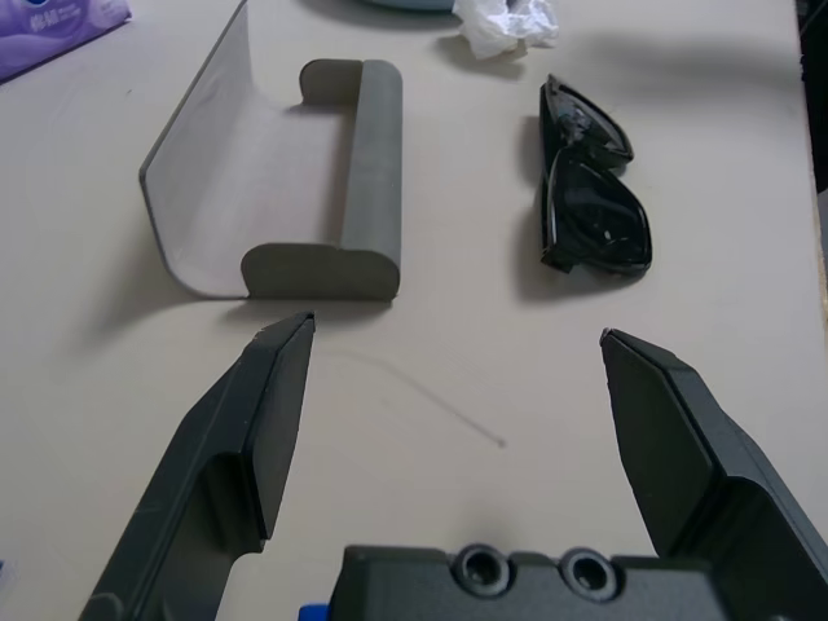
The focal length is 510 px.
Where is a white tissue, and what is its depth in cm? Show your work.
Location: (496, 26)
Endpoints: (459, 29), (558, 29)
Span in pixels = 558 - 459 = 99 px
True span: about 7.1 cm
Depth = focal length * true span / span in pixels = 510 * 7.1 / 99 = 36.6 cm
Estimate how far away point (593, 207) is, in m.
0.23
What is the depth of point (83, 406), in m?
0.17
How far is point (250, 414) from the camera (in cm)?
8.4
